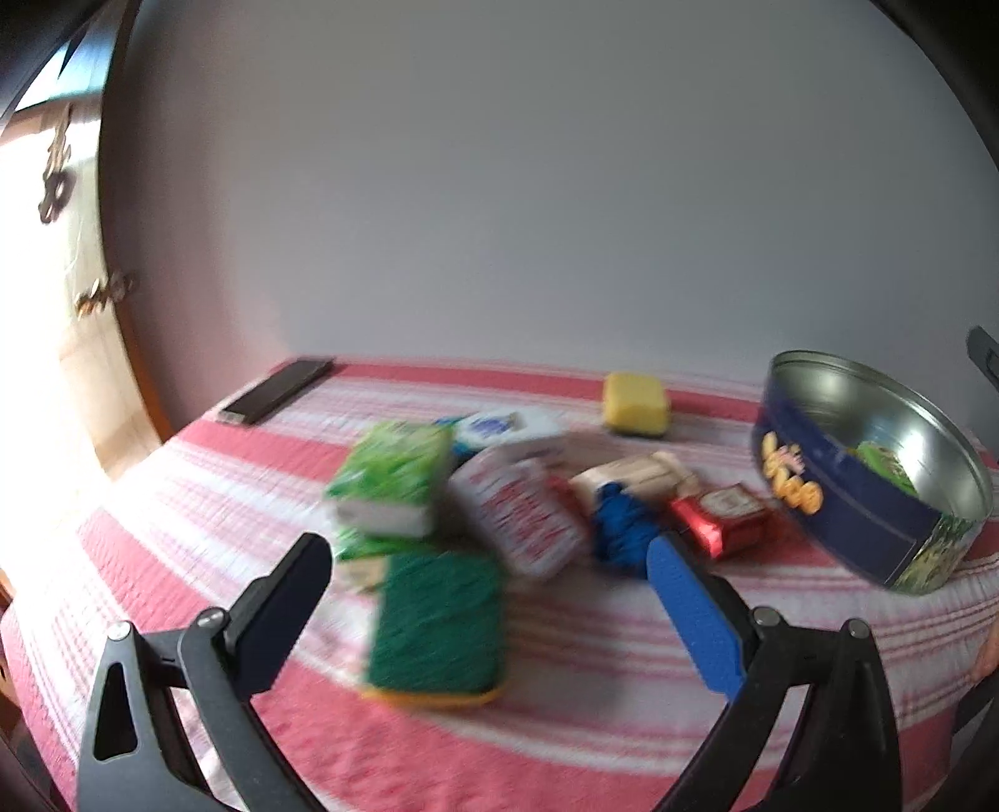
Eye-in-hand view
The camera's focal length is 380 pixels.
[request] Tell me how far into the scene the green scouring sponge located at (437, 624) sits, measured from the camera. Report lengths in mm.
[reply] approximately 132mm
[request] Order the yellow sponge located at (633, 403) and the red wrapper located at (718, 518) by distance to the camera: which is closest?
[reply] the red wrapper
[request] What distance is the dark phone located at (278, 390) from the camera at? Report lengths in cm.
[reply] approximately 37.7cm
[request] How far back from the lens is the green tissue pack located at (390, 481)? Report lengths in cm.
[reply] approximately 17.4cm
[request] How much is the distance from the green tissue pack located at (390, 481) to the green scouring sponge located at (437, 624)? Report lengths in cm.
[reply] approximately 7.0cm
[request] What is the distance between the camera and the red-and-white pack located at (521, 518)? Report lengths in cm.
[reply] approximately 18.0cm
